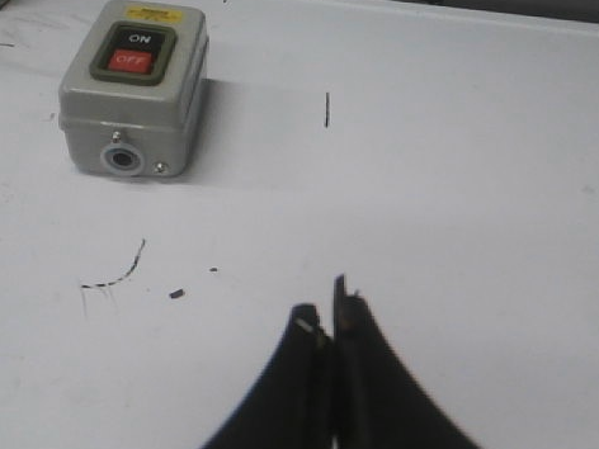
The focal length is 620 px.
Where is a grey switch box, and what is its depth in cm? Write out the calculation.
Location: (133, 85)
Edge pixels: (63, 81), (200, 96)
Size in pixels = sqrt((200 - 63)^2 + (96 - 81)^2) = 138 px
True size: about 7.1 cm
Depth = focal length * true size / size in pixels = 620 * 7.1 / 138 = 31.9 cm
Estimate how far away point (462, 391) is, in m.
0.252
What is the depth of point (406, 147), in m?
0.370
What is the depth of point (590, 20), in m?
0.535
